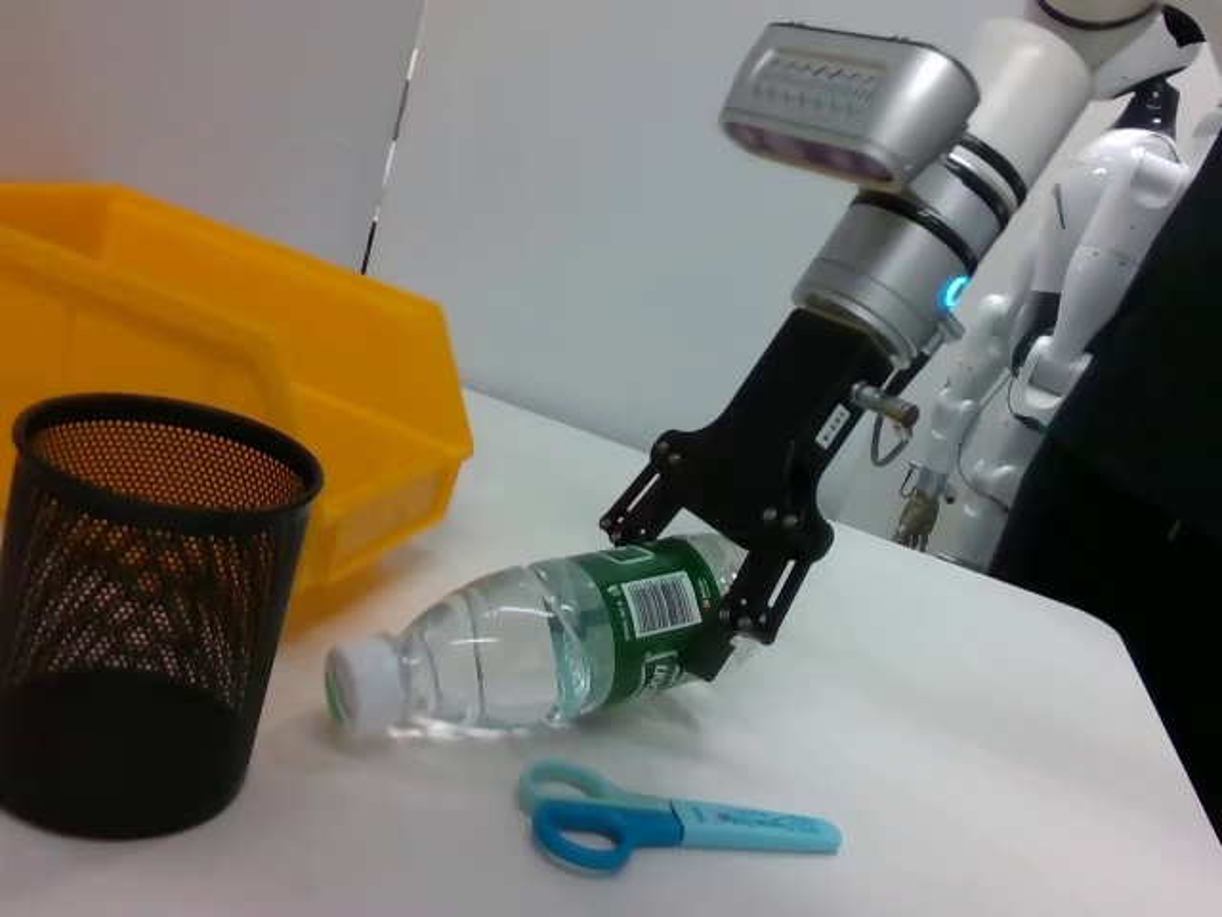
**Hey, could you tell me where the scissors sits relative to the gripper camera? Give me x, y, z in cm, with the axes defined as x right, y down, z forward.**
[1.3, 12.2, 39.7]

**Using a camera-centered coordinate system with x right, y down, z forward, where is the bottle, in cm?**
[-1.7, 6.3, 41.0]

